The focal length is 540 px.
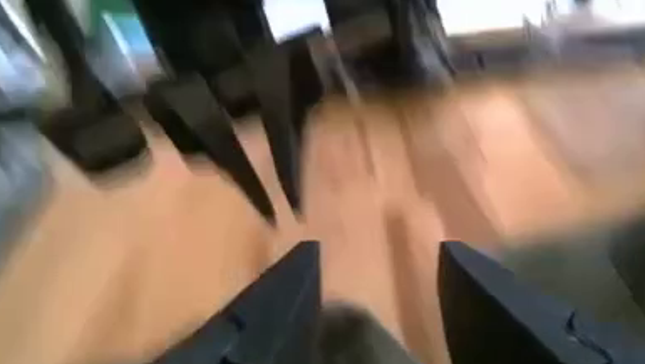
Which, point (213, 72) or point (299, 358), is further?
point (213, 72)

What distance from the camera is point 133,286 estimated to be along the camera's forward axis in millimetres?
419

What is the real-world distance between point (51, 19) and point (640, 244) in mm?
607

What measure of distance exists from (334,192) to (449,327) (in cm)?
39.0

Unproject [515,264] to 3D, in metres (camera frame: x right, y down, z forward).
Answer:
(0.119, 0.051, 0.333)

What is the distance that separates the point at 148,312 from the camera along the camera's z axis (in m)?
0.393

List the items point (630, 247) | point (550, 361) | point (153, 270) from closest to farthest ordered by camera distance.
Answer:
1. point (550, 361)
2. point (630, 247)
3. point (153, 270)

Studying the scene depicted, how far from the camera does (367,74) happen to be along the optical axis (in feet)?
2.142

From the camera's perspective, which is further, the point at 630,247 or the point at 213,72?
the point at 630,247

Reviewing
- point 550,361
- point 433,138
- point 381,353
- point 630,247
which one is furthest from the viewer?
point 433,138

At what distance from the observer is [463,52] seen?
0.650 metres

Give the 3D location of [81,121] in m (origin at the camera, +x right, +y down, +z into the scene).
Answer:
(-0.119, -0.030, 0.268)

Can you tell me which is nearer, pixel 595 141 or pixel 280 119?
pixel 280 119

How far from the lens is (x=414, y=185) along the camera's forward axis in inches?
18.95

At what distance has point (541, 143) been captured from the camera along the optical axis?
50.9cm

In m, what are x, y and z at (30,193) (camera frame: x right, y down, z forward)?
(-0.296, 0.012, 0.553)

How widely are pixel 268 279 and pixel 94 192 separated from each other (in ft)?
1.653

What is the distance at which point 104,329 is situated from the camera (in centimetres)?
38.5

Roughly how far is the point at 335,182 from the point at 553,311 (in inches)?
16.83

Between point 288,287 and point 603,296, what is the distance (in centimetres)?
27.3

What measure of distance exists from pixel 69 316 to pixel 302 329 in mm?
380

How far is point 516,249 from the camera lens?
1.160 ft

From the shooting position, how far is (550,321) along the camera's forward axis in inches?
2.79
